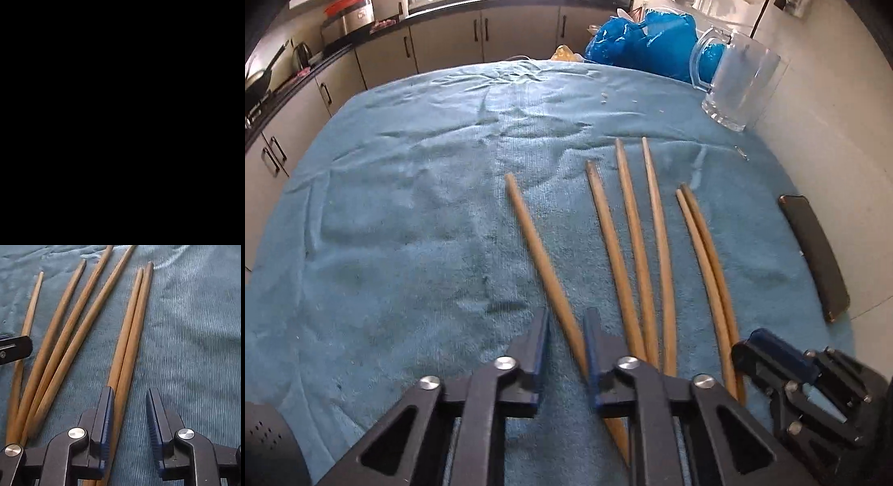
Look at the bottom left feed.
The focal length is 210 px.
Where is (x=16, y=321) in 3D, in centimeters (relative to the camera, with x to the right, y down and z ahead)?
(-11.5, -4.5, 20.6)

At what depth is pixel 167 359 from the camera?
14.5 centimetres

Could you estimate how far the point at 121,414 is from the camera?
132 millimetres

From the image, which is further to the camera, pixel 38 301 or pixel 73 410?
pixel 38 301

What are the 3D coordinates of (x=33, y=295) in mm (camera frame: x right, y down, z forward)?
(-102, -78, 216)

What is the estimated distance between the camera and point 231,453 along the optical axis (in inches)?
2.63

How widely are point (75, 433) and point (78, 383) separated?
0.075m

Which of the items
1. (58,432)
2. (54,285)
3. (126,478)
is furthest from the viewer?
(54,285)

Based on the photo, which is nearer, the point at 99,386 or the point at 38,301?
the point at 99,386

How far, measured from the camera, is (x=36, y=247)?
29.3 cm

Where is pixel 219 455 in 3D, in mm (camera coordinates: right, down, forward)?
(36, 35, 67)

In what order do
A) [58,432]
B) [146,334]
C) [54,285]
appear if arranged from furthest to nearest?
[54,285] > [146,334] > [58,432]

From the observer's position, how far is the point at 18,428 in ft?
0.460

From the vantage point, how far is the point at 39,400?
0.150 metres

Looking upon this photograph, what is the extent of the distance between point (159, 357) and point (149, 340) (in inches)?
0.63

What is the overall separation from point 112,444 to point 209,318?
116 mm

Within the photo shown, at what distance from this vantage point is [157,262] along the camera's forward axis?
197 millimetres

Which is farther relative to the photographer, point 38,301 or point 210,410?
point 38,301

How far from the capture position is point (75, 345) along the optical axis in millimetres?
163

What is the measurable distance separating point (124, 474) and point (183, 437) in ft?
0.196

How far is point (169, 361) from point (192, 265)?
0.364ft

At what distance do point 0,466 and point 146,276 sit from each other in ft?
0.610

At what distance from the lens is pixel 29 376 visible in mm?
167
